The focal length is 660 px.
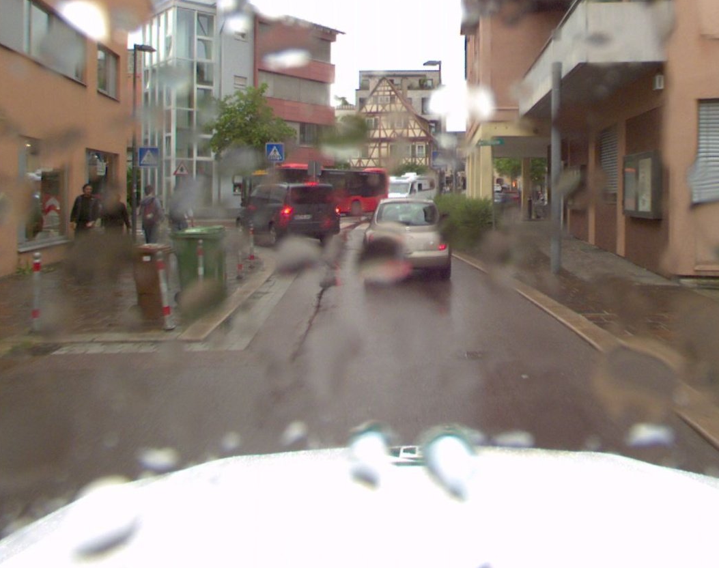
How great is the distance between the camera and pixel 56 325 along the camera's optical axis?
8.19 metres

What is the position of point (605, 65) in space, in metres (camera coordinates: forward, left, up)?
(11.11, -4.41, 3.83)

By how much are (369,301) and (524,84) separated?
1086 centimetres

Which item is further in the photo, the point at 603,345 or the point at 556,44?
the point at 556,44

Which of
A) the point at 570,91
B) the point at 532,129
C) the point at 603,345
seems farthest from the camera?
the point at 532,129

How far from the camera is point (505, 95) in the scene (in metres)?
19.4

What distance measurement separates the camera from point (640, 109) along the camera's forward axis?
12.1m

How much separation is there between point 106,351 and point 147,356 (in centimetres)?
243

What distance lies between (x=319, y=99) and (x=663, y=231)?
121 feet

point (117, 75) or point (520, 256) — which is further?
point (117, 75)

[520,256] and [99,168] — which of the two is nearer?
[520,256]

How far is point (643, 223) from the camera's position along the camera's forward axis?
40.4 feet

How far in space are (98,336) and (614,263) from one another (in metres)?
9.78

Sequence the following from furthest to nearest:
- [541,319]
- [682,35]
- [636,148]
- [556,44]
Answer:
[636,148] → [556,44] → [682,35] → [541,319]

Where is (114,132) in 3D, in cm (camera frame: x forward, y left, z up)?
(1971, 715, 447)

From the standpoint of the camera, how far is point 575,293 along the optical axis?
9739mm

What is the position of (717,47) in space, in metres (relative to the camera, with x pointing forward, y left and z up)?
(10.08, -5.92, 3.82)

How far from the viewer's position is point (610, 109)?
14.4 metres

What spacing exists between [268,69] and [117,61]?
2318cm

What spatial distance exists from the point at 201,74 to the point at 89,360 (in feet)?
122

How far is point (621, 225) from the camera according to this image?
1393 cm

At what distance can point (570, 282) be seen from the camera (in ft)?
35.5

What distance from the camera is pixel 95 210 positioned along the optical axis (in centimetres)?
1564
